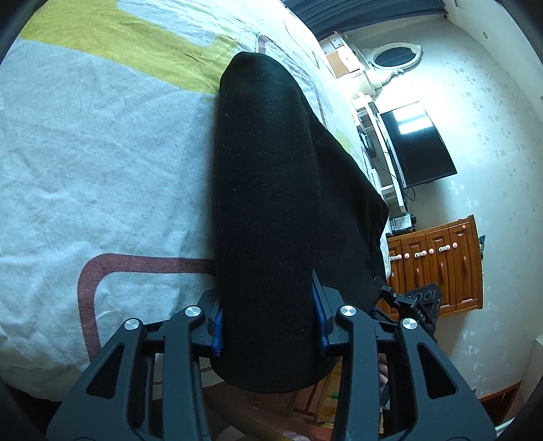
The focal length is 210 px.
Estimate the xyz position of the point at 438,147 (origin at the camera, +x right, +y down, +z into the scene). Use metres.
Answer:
(1.381, -0.599, 1.241)

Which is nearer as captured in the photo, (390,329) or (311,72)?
(390,329)

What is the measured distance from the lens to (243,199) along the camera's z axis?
10.0 cm

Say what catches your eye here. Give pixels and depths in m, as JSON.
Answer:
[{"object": "black pants", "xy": [268, 204], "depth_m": 0.099}, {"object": "wooden cabinet", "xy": [437, 268], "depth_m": 1.042}, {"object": "TV", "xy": [417, 146], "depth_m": 1.368}, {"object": "white bedsheet", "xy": [101, 153], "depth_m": 0.079}]

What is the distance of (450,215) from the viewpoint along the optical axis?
128.9cm

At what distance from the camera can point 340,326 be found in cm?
7.4

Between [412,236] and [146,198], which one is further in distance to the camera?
[412,236]

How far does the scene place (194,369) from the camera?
0.171ft

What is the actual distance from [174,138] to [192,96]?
0.156ft

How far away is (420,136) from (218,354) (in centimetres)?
199.6

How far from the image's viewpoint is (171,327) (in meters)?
0.067

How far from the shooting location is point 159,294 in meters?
0.093

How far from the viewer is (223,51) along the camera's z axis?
0.620ft

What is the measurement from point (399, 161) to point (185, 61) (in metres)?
1.772

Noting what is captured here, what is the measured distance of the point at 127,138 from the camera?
0.302 ft

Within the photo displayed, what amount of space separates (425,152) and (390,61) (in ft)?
4.928

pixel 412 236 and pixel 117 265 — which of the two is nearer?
pixel 117 265

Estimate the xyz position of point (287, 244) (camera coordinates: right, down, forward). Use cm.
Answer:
(0.8, 1.1, 9.6)
